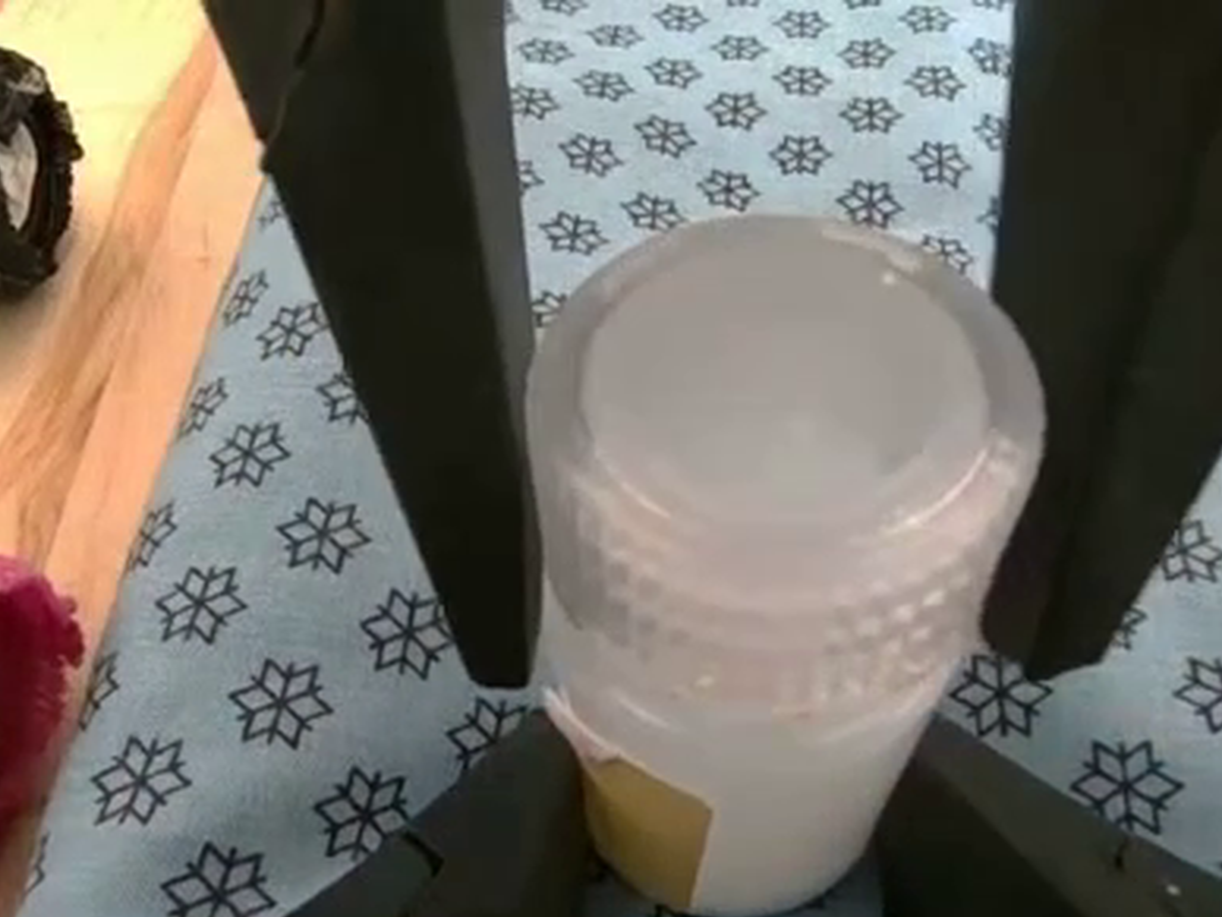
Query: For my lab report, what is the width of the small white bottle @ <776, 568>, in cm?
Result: about 3.0 centimetres
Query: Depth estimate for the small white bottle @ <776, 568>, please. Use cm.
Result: about 6.3 centimetres
